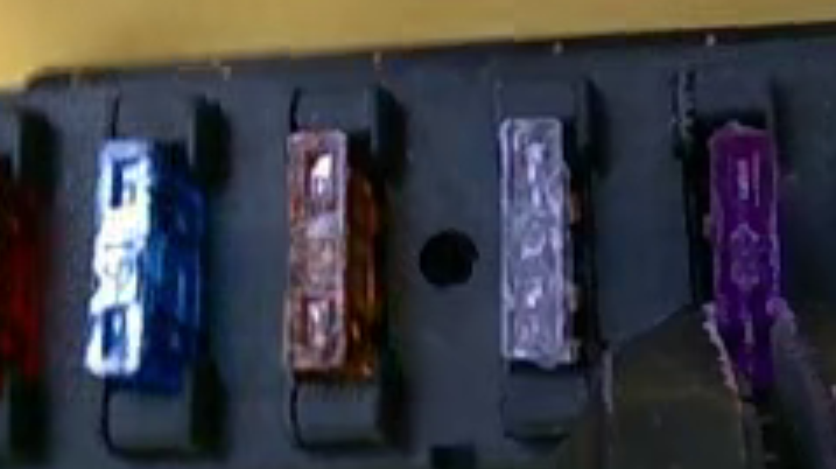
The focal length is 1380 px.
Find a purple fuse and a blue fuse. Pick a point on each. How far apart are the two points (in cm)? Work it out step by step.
Purple fuse: pixel (746, 173), depth ≈ 11.4 cm
Blue fuse: pixel (148, 253), depth ≈ 11.6 cm
Offset across the image ≈ 5.1 cm
Depth offset = 11.6 - 11.4 = 0.2 cm
Straight-line distance = sqrt(offset across the image^2 + depth offset^2) = sqrt(5.1^2 + 0.2^2) = 5.1 cm
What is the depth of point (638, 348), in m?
0.10
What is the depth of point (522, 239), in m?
0.12
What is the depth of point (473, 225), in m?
0.12
